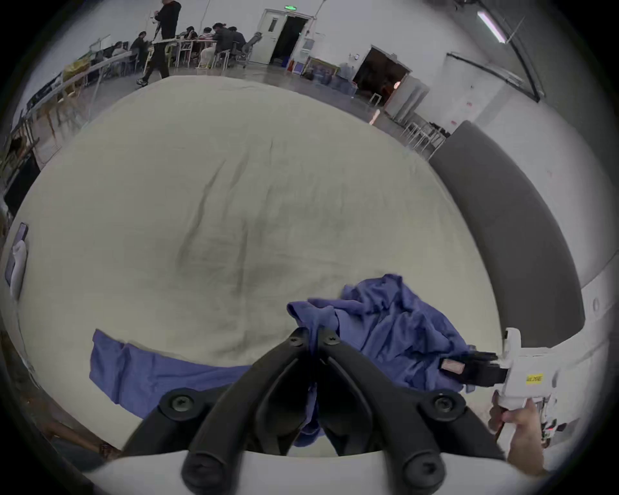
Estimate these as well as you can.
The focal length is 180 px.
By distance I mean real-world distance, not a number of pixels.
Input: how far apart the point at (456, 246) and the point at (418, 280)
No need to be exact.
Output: approximately 41 cm
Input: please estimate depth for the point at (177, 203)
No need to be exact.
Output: approximately 27 cm
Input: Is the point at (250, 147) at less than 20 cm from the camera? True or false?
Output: false
